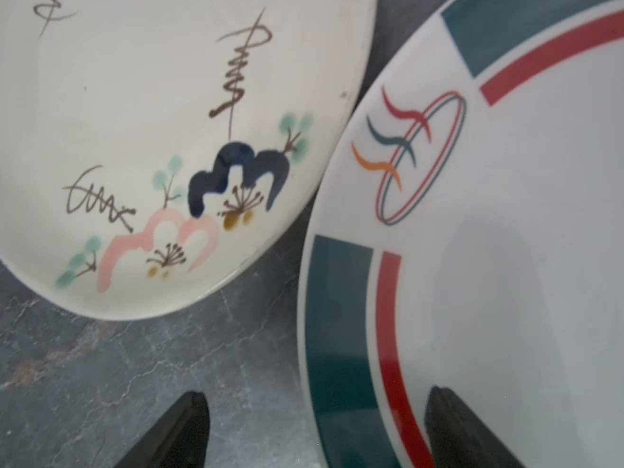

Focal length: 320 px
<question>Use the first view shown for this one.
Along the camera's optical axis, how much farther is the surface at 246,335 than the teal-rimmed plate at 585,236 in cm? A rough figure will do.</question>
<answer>3 centimetres</answer>
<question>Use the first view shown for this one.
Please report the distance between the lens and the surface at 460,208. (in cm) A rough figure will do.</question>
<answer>10 centimetres</answer>
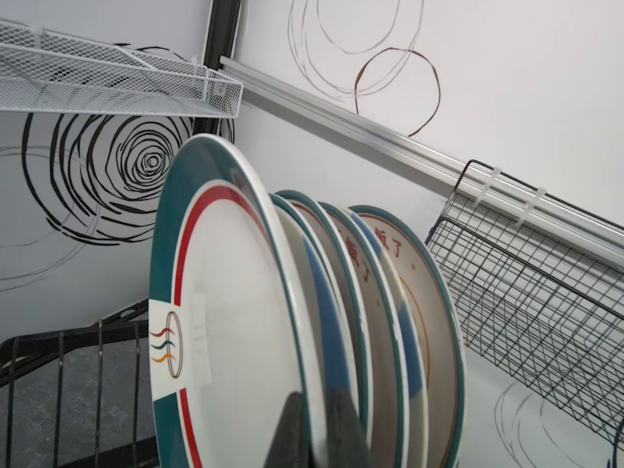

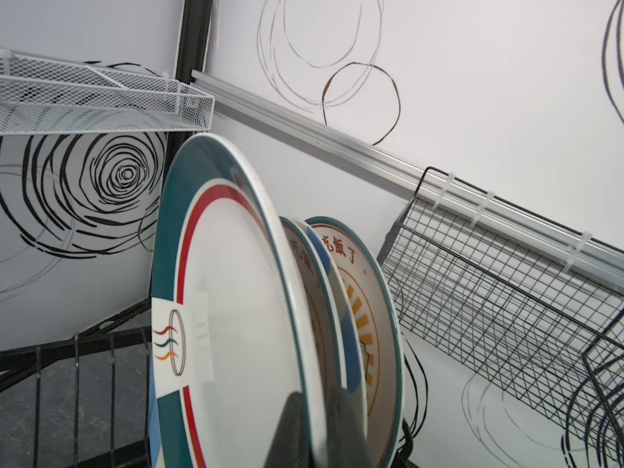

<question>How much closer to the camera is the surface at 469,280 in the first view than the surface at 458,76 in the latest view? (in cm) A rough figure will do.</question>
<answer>30 centimetres</answer>
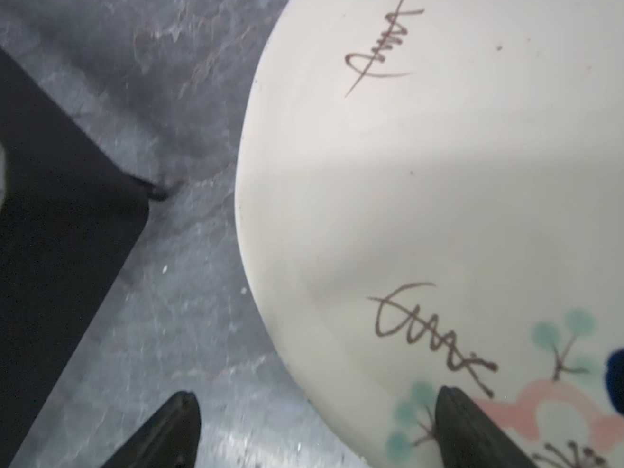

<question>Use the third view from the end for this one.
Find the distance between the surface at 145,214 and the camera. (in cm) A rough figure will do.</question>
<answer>57 centimetres</answer>
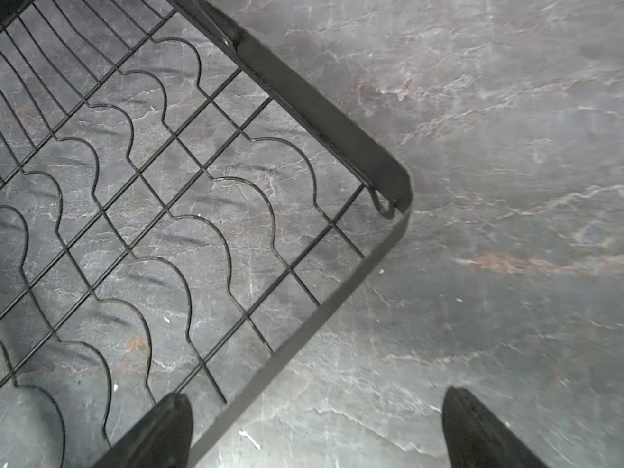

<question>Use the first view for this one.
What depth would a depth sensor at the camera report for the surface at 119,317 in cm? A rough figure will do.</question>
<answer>12 centimetres</answer>
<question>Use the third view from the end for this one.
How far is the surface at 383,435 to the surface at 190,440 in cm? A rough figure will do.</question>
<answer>11 centimetres</answer>
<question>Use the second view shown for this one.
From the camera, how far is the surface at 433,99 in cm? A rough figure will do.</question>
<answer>42 centimetres</answer>
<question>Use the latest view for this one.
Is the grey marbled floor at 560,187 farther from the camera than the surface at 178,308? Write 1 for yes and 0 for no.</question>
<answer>0</answer>
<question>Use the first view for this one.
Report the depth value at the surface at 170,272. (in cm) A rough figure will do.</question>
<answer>12 centimetres</answer>
